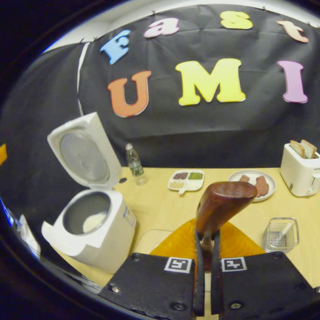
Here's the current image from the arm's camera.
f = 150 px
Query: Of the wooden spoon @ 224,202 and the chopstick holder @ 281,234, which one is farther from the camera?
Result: That would be the chopstick holder.
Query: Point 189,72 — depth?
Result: That's 66.0 centimetres.
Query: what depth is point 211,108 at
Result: I'd estimate 69.4 centimetres.
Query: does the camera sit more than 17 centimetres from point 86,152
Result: Yes
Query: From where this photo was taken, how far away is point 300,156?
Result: Depth: 31.6 centimetres.
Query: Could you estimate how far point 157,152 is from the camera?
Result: 91.3 centimetres or so.
